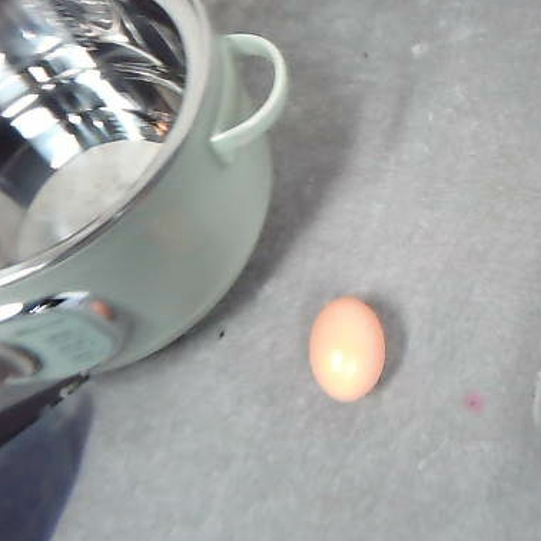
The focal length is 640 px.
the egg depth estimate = 35.0 centimetres
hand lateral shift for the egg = right 0.9 centimetres
